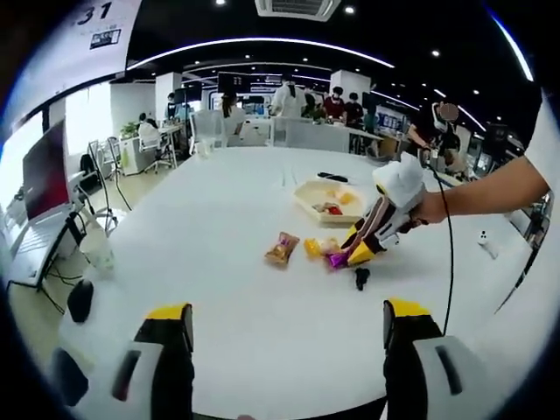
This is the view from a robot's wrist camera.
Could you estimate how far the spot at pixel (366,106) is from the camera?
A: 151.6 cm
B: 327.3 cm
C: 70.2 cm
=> B
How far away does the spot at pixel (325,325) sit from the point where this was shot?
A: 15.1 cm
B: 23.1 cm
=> B
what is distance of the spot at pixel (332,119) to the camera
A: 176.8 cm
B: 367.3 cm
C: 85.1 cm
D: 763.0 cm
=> B
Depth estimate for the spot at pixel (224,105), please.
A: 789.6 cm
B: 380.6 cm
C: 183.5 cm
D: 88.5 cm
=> C
